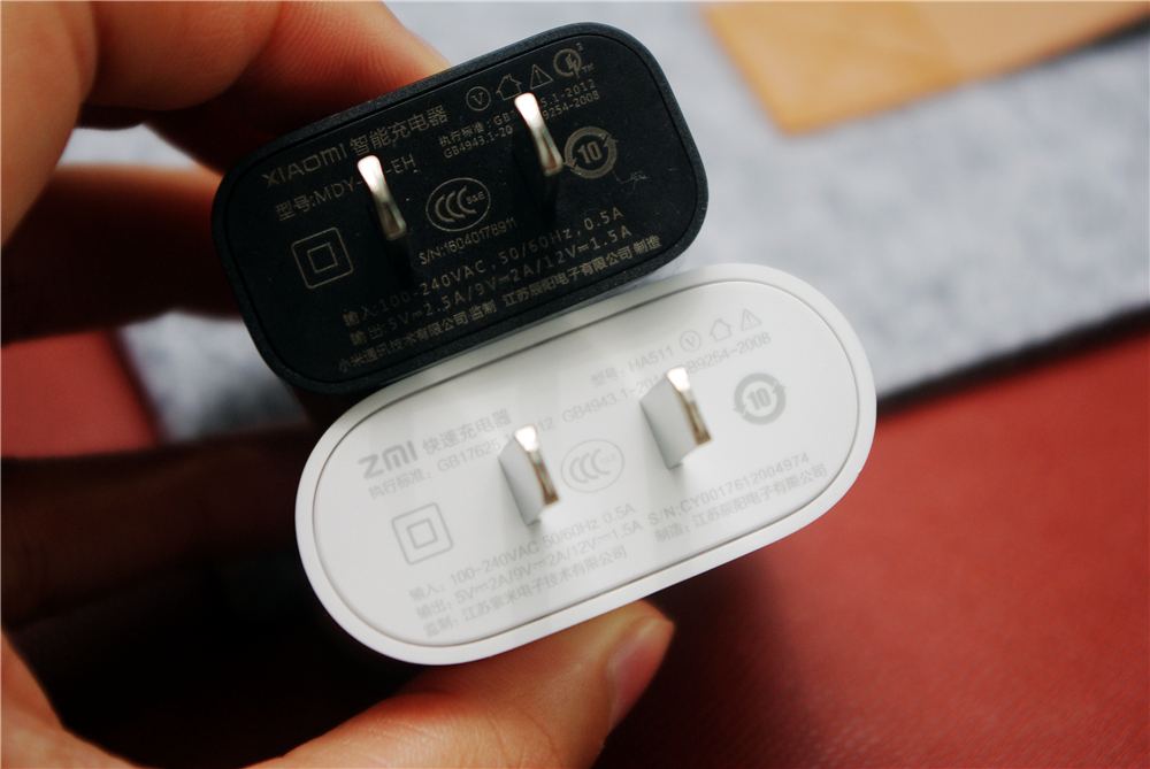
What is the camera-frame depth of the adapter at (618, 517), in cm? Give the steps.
Edge pixels: (306, 573), (862, 352)
True span parallel to the image plane: about 5.3 cm
Apparent span = sqrt((862 - 306)^2 + (573 - 352)^2) = 598 px
Focal length: about 2630 px
Distance from the camera = focal length * true span / apparent span = 2630 * 5.3 / 598 = 23.3 cm
